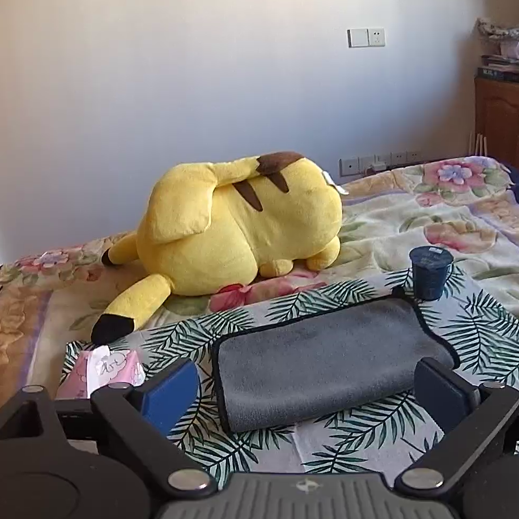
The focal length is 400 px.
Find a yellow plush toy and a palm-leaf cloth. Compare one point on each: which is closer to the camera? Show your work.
Yellow plush toy: at (236, 235), depth: about 68.2 cm
Palm-leaf cloth: at (480, 329), depth: about 53.3 cm
Depths: 53.3 < 68.2
Answer: palm-leaf cloth
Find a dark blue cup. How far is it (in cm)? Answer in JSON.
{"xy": [431, 272], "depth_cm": 57.3}
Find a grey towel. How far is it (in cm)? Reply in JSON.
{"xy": [332, 360], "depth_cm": 49.8}
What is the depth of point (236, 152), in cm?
162.9
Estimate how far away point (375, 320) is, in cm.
56.4
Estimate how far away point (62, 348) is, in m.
0.58
